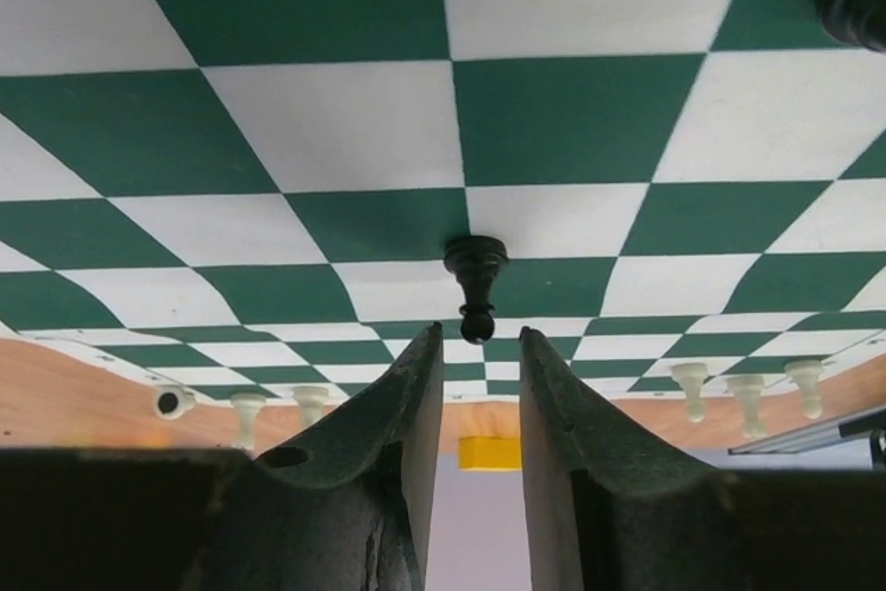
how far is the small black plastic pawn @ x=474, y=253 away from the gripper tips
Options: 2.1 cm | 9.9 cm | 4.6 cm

2.1 cm

